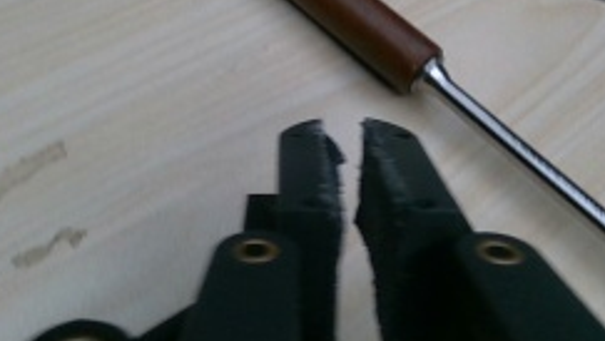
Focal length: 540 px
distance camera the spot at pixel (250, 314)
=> 6.0 cm
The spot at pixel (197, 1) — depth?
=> 18.4 cm
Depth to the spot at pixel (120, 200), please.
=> 14.9 cm
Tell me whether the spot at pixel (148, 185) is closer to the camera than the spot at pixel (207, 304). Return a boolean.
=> false
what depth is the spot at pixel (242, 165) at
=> 15.7 cm
